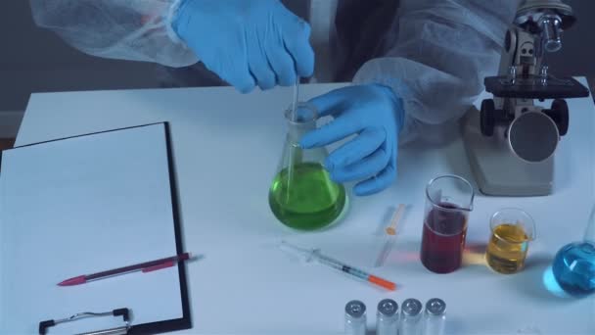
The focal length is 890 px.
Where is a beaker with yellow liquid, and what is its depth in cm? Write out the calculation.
Pixel: (509, 240)
Edge pixels: (501, 272), (517, 209)
Span in pixels = √((517 - 501)² + (272 - 209)²) = 65 px
True span ≈ 6.8 cm
Distance from the camera = focal length × true span / span in pixels = 890 × 6.8 / 65 = 93.1 cm
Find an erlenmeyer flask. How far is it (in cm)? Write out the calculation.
Pixel: (304, 179)
Edge pixels: (297, 104), (310, 229)
Span in pixels = √((310 - 297)² + (229 - 104)²) = 126 px
True span ≈ 13.6 cm
Distance from the camera = focal length × true span / span in pixels = 890 × 13.6 / 126 = 96.1 cm
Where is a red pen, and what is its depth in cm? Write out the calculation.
Pixel: (127, 269)
Edge pixels: (58, 284), (189, 257)
Span in pixels = √((189 - 58)² + (284 - 257)²) = 134 px
True span ≈ 13.9 cm
Distance from the camera = focal length × true span / span in pixels = 890 × 13.9 / 134 = 92.3 cm
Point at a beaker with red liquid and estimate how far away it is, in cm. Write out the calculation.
Pixel: (445, 222)
Edge pixels: (438, 272), (452, 175)
Span in pixels = √((452 - 438)² + (272 - 175)²) = 98 px
True span ≈ 10.0 cm
Distance from the camera = focal length × true span / span in pixels = 890 × 10.0 / 98 = 90.8 cm
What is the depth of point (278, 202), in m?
0.966
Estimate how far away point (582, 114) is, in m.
1.123
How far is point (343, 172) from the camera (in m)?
0.953
